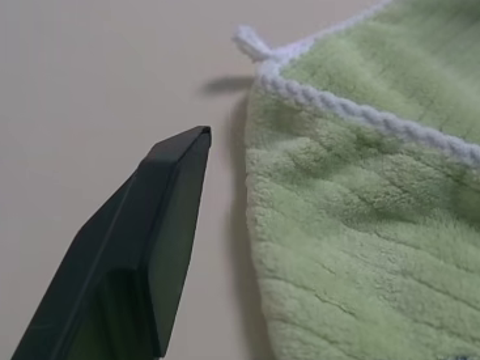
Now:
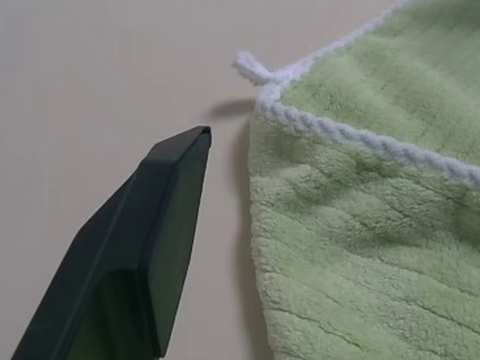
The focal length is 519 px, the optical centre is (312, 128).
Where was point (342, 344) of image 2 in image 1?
[338, 313]
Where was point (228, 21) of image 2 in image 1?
[227, 1]
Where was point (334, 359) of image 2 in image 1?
[330, 327]
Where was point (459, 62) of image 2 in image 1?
[458, 51]
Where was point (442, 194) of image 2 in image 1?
[442, 171]
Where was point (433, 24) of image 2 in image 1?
[433, 14]
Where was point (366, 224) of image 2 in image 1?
[365, 198]
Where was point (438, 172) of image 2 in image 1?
[439, 149]
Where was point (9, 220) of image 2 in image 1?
out of view
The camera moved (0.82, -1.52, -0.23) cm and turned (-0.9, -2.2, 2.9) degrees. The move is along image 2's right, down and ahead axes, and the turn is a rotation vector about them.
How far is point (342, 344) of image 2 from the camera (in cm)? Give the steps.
In image 1: (338, 313)
Lens distortion: small
Corrected for the turn = (338, 313) rotated by (0.9, 2.2, -2.9) degrees = (367, 302)
Shift in y = 302 - 344 = -42 px
Pixels from centre = 302 - 128 = 174 px
Depth = (focal length * move down - pixels from centre * move ahead) / shift = (519 * (-1.52) - 174 * (-0.23)) / (-42) = (-788.88 - (-40.02)) / (-42) = -748.86 / (-42) = 17.8 cm
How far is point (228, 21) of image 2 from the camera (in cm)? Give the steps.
In image 1: (227, 1)
Lens distortion: small
Corrected for the turn = (227, 1) rotated by (0.9, 2.2, -2.9) degrees = (241, -3)
Shift in y = -3 - 21 = -24 px
Pixels from centre = -3 - 128 = -131 px
Depth = (focal length * move down - pixels from centre * move ahead) / shift = (519 * (-1.52) - (-131) * (-0.23)) / (-24) = (-788.88 - 30.13) / (-24) = -819.01 / (-24) = 34.1 cm
